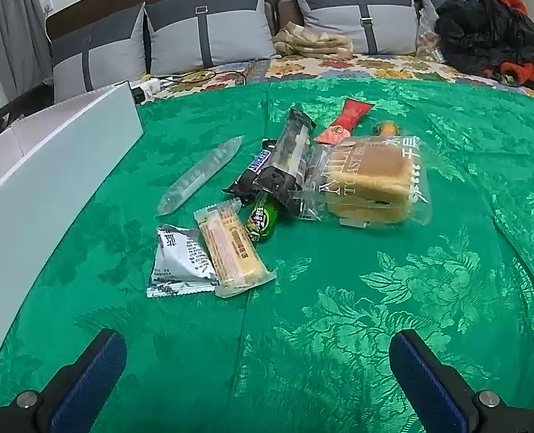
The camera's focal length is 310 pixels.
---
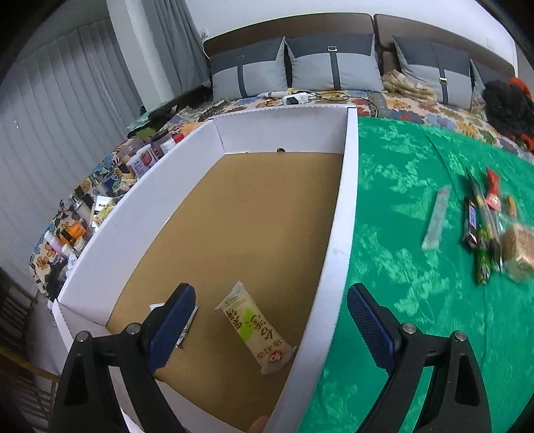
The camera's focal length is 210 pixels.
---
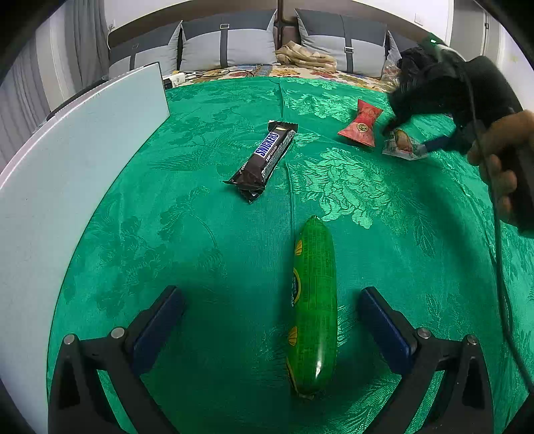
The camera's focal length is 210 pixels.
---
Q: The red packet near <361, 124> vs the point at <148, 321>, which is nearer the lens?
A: Of the red packet near <361, 124> and the point at <148, 321>, the camera is closer to the point at <148, 321>.
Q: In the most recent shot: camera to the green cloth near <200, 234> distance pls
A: The z-distance from the camera to the green cloth near <200, 234> is 0.138 m.
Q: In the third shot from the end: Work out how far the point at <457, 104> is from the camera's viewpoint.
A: The point at <457, 104> lies at roughly 0.468 m from the camera.
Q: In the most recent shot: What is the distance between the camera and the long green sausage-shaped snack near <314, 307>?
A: The depth of the long green sausage-shaped snack near <314, 307> is 0.088 m.
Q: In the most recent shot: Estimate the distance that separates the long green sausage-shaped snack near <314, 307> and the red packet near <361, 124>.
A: From the long green sausage-shaped snack near <314, 307> to the red packet near <361, 124> it is 0.214 m.
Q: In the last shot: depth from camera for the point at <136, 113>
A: The camera sees the point at <136, 113> at a depth of 0.188 m.
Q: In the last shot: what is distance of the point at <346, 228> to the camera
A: Seen from the camera, the point at <346, 228> lies at a depth of 0.140 m.
